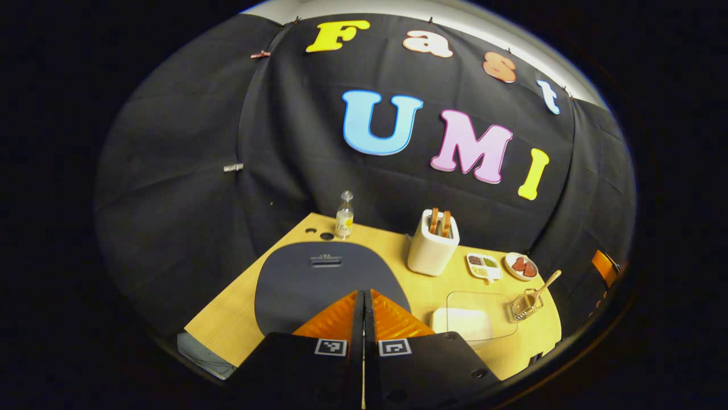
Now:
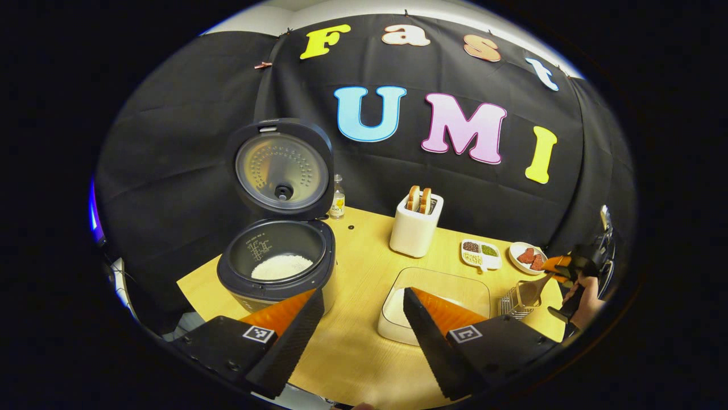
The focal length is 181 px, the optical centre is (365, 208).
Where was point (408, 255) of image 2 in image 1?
[426, 275]
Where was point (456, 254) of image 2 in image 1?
[464, 268]
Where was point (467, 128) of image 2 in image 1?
[475, 148]
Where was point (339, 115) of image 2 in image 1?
[346, 122]
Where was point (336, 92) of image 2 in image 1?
[345, 95]
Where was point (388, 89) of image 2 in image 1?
[404, 99]
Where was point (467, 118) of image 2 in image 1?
[477, 139]
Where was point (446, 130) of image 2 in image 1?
[456, 149]
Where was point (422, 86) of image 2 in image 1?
[438, 100]
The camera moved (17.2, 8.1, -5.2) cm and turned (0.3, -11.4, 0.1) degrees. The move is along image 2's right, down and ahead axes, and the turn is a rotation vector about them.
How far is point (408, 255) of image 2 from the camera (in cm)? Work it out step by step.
Match in image 1: (426, 275)
Lens distortion: too large to triangulate
Depth ≈ 55.3 cm
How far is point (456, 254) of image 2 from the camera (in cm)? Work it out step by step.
Match in image 1: (464, 268)
Lens distortion: too large to triangulate
Depth ≈ 55.8 cm
